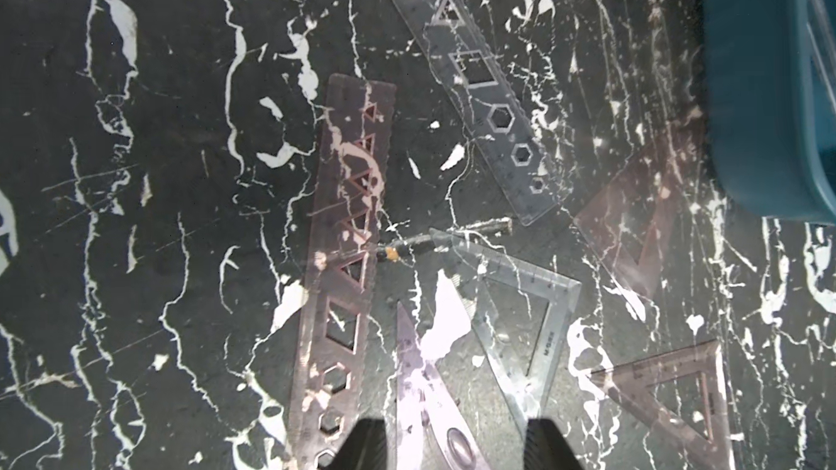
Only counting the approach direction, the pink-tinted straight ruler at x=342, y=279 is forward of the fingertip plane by 97mm.
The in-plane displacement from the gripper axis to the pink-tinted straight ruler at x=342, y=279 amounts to 54mm left and 29mm down.
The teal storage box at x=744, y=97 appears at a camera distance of 212mm.
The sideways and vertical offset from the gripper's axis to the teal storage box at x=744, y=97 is 144mm right and 37mm up.
